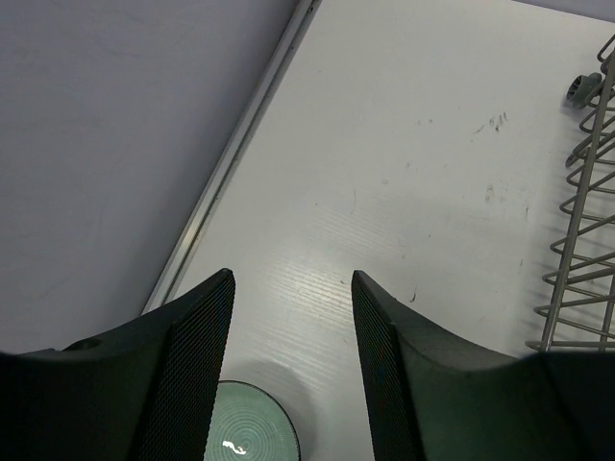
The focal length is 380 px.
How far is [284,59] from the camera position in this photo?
478 millimetres

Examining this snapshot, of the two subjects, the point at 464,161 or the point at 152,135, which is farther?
the point at 464,161

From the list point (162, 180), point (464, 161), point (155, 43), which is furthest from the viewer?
point (464, 161)

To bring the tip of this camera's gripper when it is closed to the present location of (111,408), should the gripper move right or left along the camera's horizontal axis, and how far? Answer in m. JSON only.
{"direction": "left", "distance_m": 0.025}

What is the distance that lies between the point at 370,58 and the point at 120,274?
366 millimetres

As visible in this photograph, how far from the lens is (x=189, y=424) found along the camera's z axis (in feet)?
0.32

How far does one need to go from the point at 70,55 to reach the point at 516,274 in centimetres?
40.2

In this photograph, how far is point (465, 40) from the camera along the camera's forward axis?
44.3 centimetres

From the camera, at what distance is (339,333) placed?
0.35m

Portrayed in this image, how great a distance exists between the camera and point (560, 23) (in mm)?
438

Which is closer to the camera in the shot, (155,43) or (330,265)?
(155,43)

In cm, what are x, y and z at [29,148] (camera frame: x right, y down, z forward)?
(-17.2, -5.3, 23.2)

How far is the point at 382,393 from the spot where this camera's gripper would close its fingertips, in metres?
0.07

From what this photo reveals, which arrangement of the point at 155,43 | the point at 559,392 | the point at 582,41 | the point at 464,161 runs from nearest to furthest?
1. the point at 559,392
2. the point at 155,43
3. the point at 464,161
4. the point at 582,41

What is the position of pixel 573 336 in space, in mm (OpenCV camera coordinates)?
(240, 93, 334)

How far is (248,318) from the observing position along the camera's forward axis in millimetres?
367

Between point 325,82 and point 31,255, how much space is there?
1.123ft

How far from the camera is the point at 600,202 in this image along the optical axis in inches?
14.56

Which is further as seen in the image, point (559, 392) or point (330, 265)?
point (330, 265)

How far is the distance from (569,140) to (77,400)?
1.566ft

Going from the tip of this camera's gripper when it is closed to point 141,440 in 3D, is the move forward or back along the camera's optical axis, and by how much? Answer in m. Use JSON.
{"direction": "back", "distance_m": 0.078}

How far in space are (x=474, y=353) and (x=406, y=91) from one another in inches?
16.26

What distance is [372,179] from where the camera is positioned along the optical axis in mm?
400

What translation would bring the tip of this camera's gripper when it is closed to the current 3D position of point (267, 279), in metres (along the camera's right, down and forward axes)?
(-0.033, 0.029, 0.227)

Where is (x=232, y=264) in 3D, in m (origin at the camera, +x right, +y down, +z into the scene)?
(-0.076, 0.032, 0.385)

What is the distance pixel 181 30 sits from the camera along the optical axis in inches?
12.70

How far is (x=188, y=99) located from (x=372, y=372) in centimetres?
33.8
